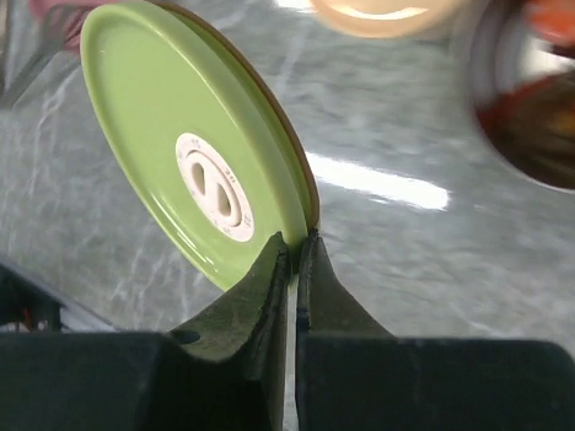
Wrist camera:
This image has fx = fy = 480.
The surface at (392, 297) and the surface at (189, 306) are 22.7 cm apart.
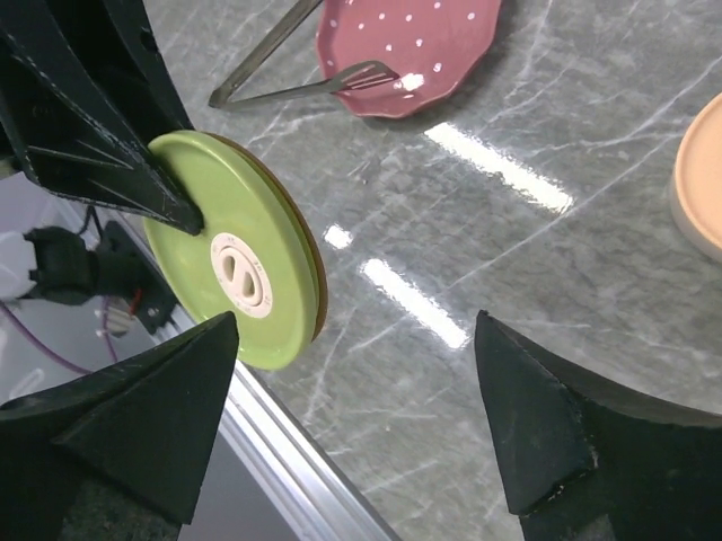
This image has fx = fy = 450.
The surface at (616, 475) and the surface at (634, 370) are 31.5 cm apart.
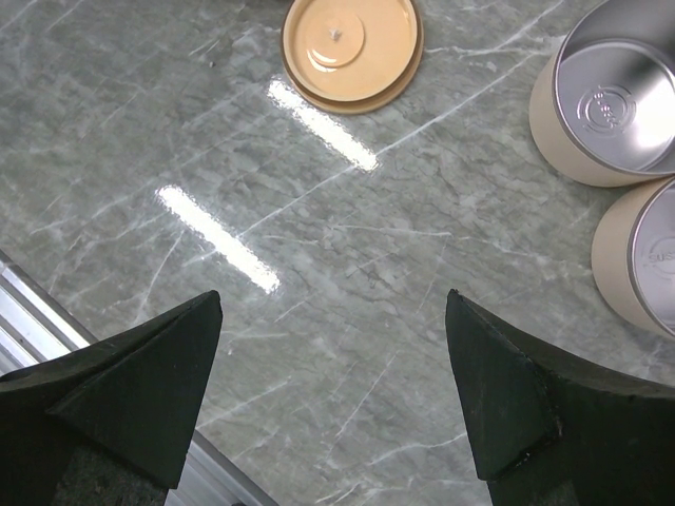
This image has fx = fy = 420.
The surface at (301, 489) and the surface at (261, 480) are 3.5 cm apart.
